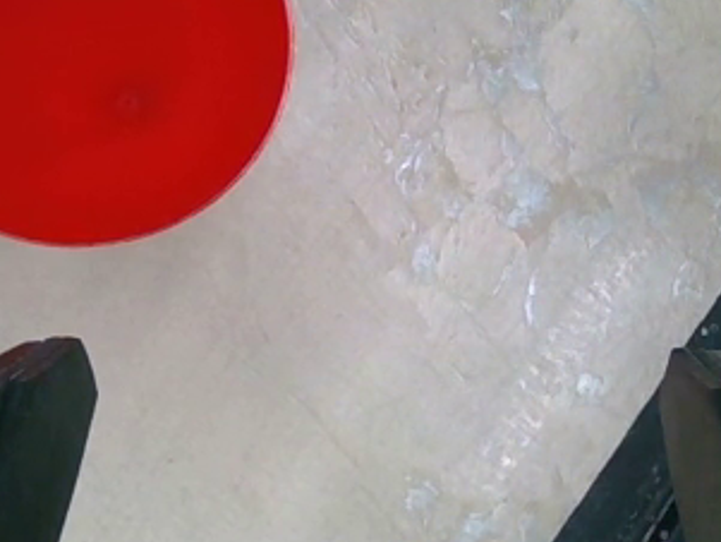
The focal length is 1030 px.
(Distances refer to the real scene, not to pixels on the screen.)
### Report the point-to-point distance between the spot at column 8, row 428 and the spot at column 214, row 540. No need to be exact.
~27 centimetres

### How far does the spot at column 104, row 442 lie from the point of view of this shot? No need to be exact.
I'd say 37 centimetres.

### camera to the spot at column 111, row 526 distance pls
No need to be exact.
The camera is 37 centimetres from the spot at column 111, row 526.

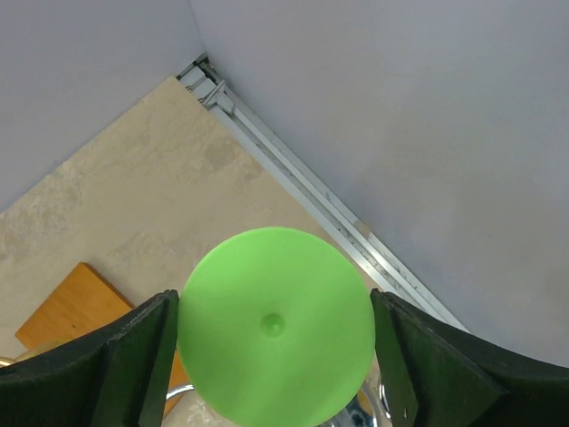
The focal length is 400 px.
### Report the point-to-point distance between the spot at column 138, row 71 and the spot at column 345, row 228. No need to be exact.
~36 centimetres

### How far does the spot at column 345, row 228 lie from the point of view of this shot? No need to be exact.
I'd say 55 centimetres.

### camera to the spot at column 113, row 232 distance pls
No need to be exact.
The camera is 54 centimetres from the spot at column 113, row 232.

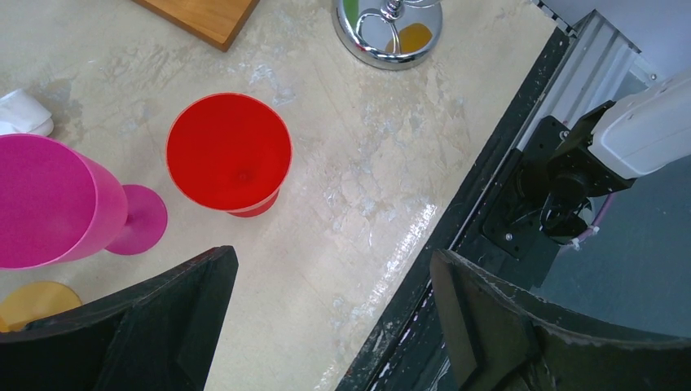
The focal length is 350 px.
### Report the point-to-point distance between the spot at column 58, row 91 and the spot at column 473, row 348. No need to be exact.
~47 centimetres

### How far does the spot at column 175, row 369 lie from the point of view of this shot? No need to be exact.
I'd say 10 centimetres.

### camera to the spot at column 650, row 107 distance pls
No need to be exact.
The camera is 27 centimetres from the spot at column 650, row 107.

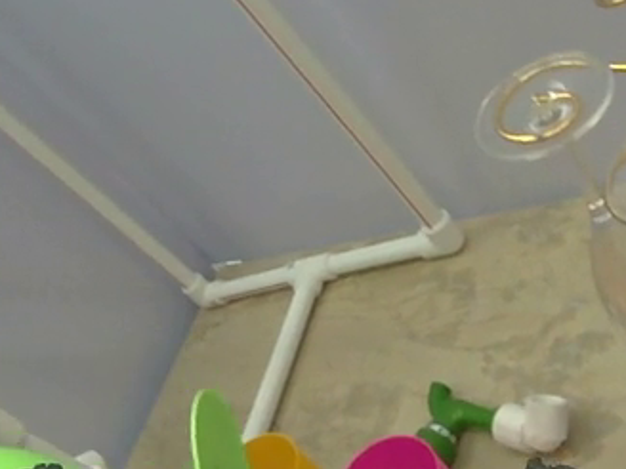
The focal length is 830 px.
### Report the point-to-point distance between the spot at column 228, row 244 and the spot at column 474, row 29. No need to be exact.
~52 centimetres

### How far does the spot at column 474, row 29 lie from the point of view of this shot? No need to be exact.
I'd say 76 centimetres.

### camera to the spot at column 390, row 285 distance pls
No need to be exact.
The camera is 94 centimetres from the spot at column 390, row 285.

